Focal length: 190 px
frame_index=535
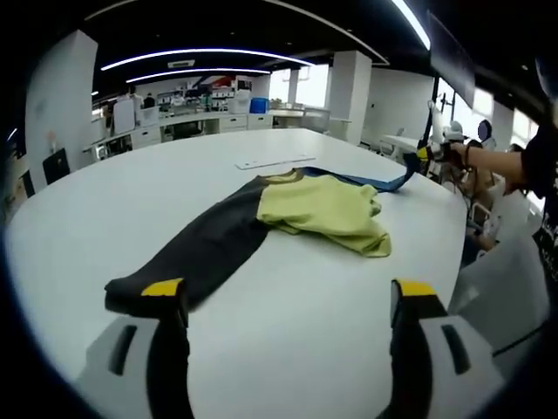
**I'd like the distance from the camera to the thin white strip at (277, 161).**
~0.604 metres.

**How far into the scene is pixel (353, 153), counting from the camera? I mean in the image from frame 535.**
~0.832 metres.

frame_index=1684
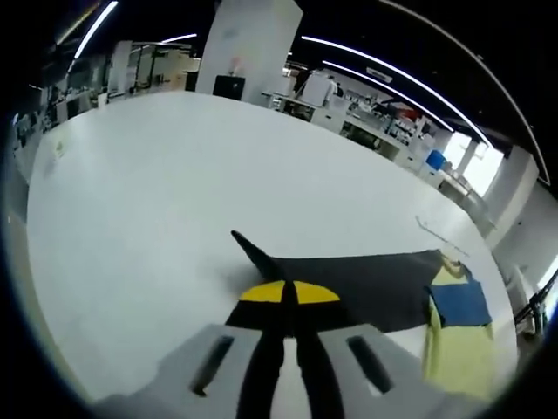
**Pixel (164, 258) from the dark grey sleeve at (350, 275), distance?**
~0.233 metres.

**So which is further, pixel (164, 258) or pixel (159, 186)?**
Pixel (159, 186).

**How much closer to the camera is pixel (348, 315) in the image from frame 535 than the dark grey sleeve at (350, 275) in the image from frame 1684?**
0.047 metres.

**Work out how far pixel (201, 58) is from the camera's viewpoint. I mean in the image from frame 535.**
~4.137 metres.

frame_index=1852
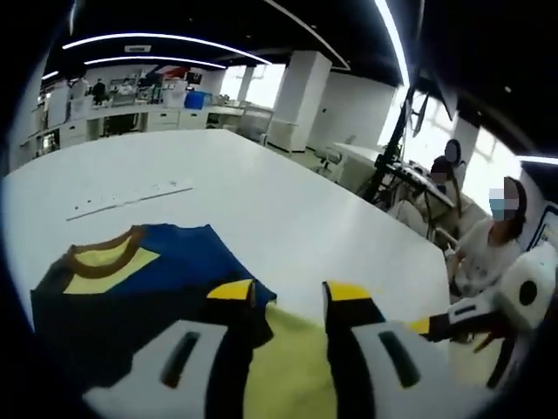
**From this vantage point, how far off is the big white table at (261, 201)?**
~0.387 metres.

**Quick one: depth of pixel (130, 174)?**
~0.318 metres.

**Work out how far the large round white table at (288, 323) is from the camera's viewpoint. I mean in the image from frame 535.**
~0.171 metres.

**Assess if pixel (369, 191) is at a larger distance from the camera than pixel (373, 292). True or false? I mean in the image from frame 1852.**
True.

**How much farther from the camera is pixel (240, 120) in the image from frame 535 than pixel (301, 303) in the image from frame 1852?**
2.059 metres.

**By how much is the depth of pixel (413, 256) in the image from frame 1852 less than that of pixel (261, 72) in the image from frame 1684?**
1.685 metres.

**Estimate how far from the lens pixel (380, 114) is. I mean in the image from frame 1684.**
~4.989 metres.

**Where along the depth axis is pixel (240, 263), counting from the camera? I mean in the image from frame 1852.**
~0.222 metres.

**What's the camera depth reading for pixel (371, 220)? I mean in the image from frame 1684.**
~0.356 metres.

